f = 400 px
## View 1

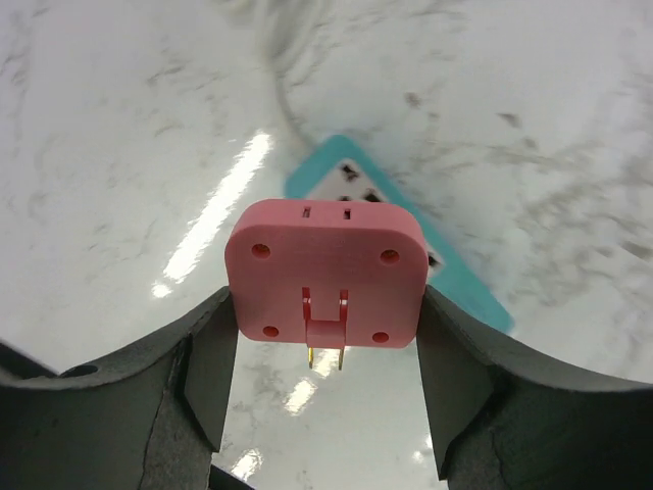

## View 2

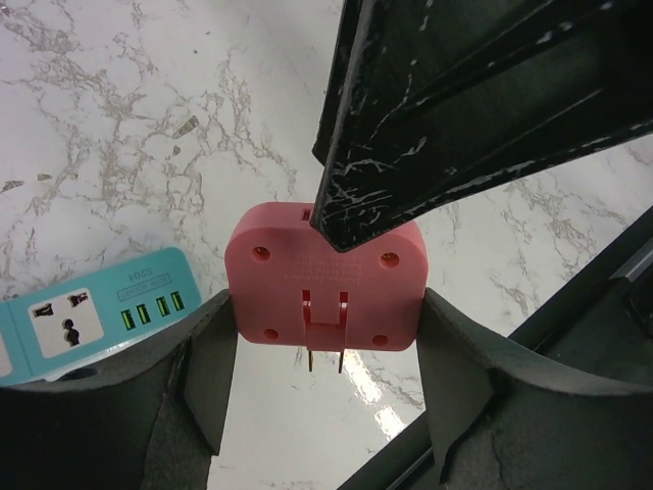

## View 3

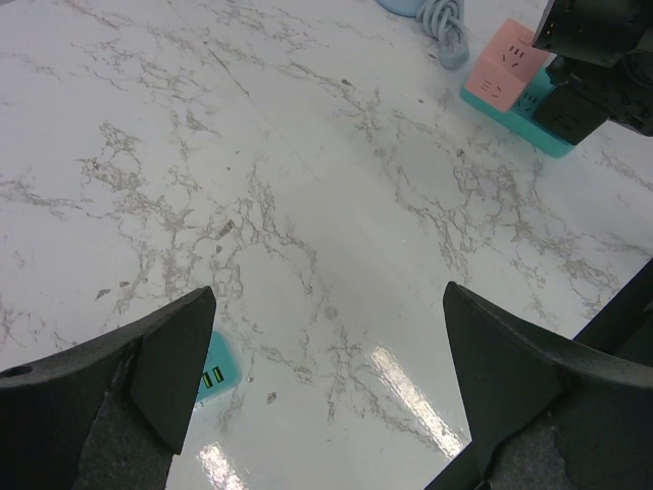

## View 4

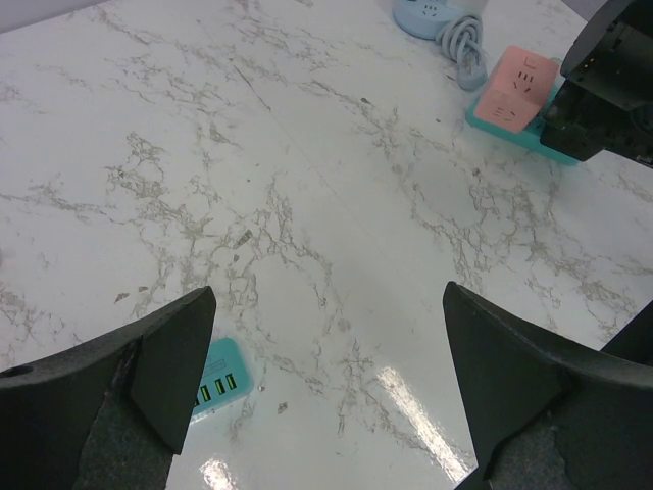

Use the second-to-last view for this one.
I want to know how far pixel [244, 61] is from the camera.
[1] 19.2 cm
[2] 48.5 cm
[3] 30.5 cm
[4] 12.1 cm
2
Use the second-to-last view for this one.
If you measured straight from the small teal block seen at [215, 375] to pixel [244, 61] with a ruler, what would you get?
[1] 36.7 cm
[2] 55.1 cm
1
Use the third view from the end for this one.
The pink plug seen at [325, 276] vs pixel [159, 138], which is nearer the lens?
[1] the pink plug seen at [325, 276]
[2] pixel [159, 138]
1
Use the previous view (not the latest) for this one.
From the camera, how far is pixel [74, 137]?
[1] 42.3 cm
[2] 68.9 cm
1
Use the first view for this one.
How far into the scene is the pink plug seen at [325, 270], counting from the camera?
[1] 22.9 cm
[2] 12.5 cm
2
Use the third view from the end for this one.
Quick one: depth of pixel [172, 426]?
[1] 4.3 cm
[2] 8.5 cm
2
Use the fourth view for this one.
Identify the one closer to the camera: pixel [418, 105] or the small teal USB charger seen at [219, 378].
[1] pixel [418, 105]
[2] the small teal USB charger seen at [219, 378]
2
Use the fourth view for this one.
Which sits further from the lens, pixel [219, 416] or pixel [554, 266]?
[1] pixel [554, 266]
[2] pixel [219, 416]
1
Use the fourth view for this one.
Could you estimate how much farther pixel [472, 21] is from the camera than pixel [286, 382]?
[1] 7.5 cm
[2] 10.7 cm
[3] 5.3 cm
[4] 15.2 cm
4
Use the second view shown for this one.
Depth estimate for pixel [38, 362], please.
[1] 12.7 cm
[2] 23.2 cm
2
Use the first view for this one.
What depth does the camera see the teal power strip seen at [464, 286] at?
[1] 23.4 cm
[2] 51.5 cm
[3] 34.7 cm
1
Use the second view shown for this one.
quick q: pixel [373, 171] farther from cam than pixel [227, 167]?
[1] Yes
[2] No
2
